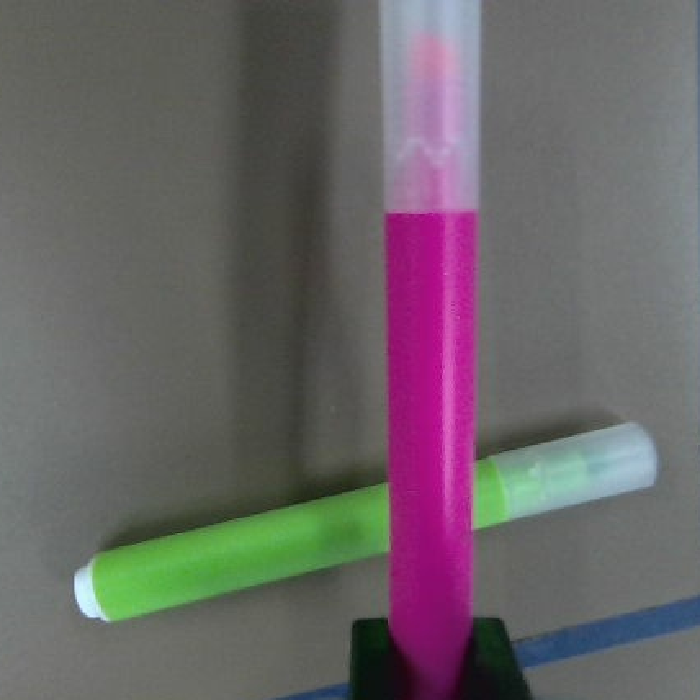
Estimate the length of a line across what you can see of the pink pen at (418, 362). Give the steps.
Physical size ≈ 1.4 cm
Edges: (388, 362), (473, 362)
Size in the image = 473 − 388 = 85 px
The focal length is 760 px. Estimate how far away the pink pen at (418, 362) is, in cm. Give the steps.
Distance from the camera = focal length × physical size ÷ size in the image = 760 × 1.4 ÷ 85 = 12.5 cm
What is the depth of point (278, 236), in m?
0.156
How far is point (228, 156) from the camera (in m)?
0.149
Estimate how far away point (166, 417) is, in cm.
16.8
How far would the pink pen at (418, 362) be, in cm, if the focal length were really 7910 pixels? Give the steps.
Distance from the camera = focal length × physical size ÷ size in the image = 7910 × 1.4 ÷ 85 = 130.3 cm
